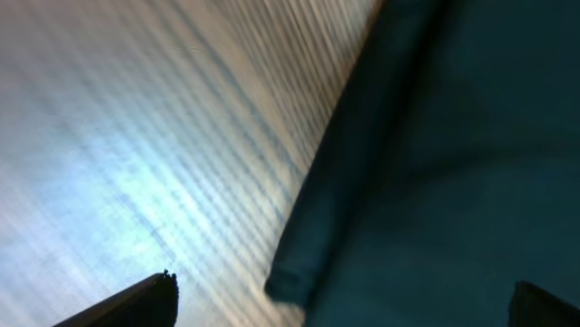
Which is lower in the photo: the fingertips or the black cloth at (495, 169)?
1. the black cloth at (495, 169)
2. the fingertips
2. the fingertips
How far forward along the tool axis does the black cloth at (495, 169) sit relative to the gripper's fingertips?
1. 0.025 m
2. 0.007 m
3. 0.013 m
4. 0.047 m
4. 0.047 m
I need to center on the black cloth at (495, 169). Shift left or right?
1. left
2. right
2. right
